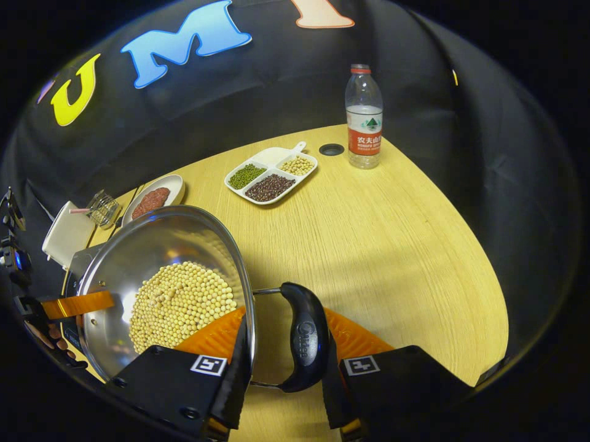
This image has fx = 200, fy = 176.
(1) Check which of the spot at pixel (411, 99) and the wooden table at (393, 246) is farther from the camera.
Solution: The spot at pixel (411, 99)
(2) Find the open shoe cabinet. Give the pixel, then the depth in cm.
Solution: No open shoe cabinet in view, so I can't say.
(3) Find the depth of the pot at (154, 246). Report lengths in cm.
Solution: Roughly 20.7 centimeters
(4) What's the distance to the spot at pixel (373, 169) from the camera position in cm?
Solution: Roughly 33.8 centimeters
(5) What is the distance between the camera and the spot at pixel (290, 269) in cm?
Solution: Roughly 24.0 centimeters
